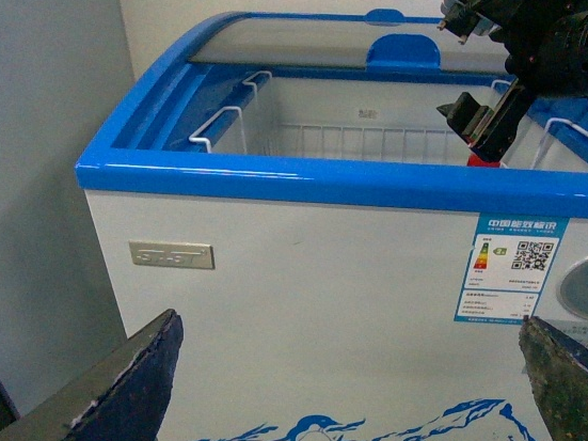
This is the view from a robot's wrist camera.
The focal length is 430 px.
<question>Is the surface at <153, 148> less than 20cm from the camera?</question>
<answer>Nope.</answer>
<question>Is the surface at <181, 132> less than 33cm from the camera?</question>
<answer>Nope.</answer>
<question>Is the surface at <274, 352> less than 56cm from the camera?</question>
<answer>Yep.</answer>
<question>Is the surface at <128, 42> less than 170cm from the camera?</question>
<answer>Yep.</answer>
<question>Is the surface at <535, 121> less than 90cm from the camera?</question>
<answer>Yep.</answer>
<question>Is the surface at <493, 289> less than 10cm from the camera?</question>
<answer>Nope.</answer>
